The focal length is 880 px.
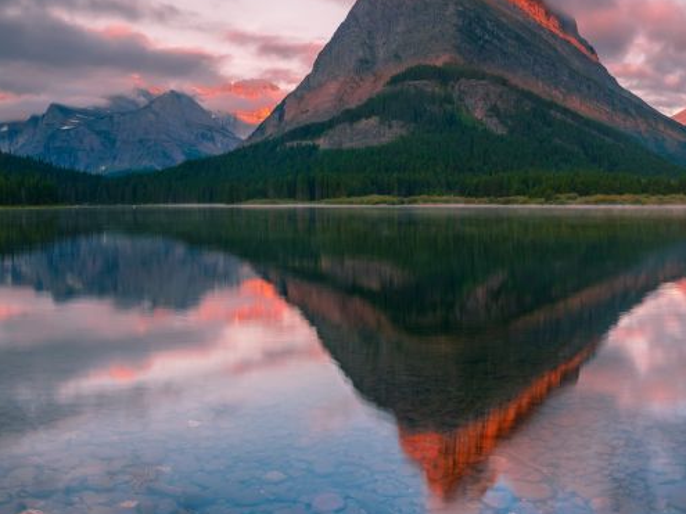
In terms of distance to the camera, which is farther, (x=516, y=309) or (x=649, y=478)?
(x=516, y=309)

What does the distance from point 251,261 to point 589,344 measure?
4431 cm

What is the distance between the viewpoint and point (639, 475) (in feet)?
57.1

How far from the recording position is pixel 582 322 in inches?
1465

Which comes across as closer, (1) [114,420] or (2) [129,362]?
(1) [114,420]

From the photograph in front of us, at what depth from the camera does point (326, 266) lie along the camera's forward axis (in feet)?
219

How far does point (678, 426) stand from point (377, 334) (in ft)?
54.0

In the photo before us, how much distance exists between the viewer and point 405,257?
7353 cm

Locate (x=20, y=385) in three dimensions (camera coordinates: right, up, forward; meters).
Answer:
(-9.47, -3.87, 28.01)

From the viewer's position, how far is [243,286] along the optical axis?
54675 mm

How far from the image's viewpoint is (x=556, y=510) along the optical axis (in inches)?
622

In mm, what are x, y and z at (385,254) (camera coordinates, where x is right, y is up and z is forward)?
(4047, 200, 77081)

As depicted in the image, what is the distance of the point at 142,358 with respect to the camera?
106 feet

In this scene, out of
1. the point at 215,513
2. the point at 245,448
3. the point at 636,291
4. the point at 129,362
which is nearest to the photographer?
the point at 215,513

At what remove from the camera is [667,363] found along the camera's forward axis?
28.0m

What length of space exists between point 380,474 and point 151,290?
37.2 metres

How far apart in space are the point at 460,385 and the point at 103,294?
31.2 meters

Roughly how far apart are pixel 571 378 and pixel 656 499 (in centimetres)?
1053

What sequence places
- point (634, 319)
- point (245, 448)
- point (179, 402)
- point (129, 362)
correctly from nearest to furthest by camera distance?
1. point (245, 448)
2. point (179, 402)
3. point (129, 362)
4. point (634, 319)

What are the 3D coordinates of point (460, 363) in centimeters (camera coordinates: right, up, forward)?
(405, -361, 2935)

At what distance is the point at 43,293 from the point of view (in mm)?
53345

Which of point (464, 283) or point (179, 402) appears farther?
point (464, 283)

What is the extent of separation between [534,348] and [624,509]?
15946mm
